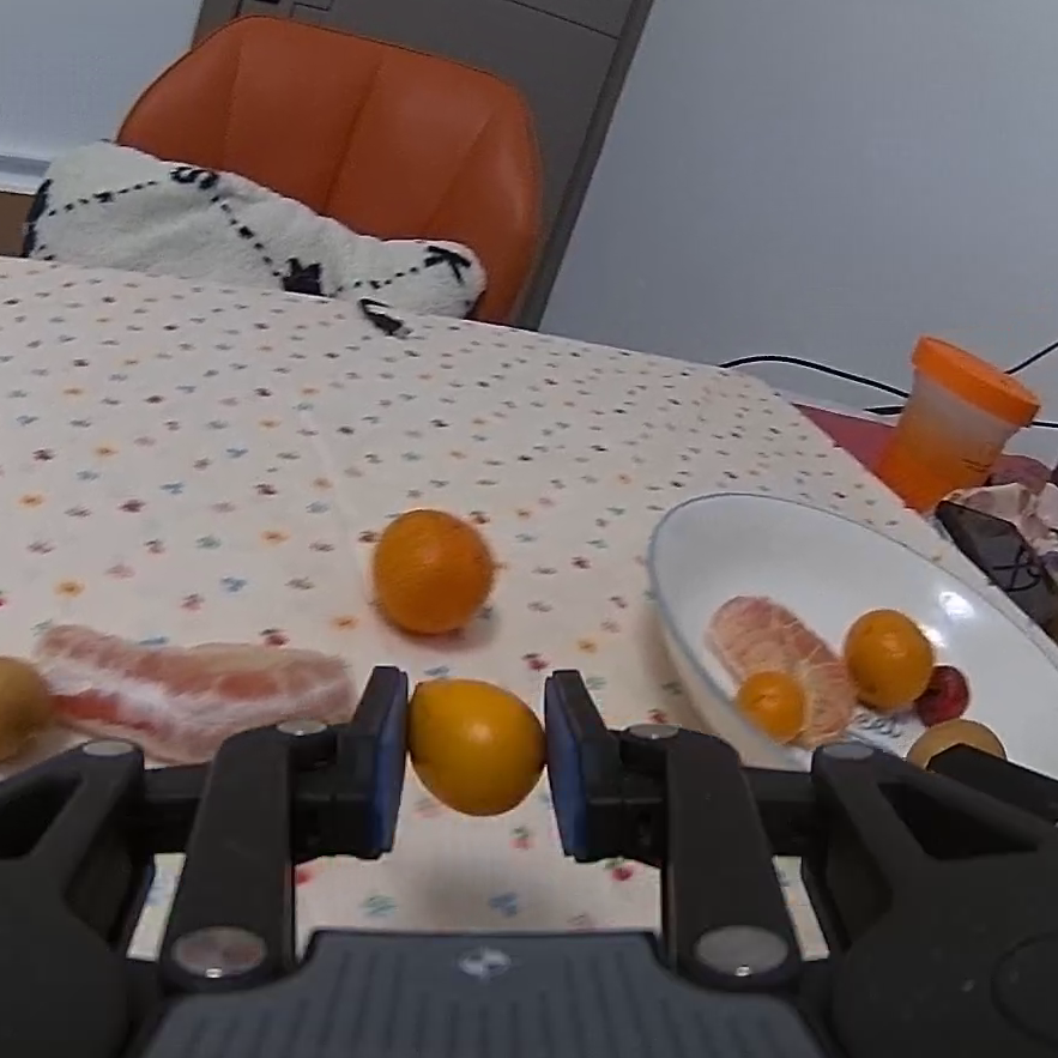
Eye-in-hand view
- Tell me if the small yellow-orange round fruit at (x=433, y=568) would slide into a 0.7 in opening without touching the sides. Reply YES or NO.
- NO
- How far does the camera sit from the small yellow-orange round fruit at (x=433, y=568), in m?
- The camera is 0.277 m from the small yellow-orange round fruit at (x=433, y=568).
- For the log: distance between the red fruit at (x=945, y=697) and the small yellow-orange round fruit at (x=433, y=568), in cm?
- Approximately 21.0 cm.
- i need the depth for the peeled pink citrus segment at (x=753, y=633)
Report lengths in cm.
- It's 31.6 cm away.
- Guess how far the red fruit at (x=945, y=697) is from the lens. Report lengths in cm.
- 31.2 cm or so.
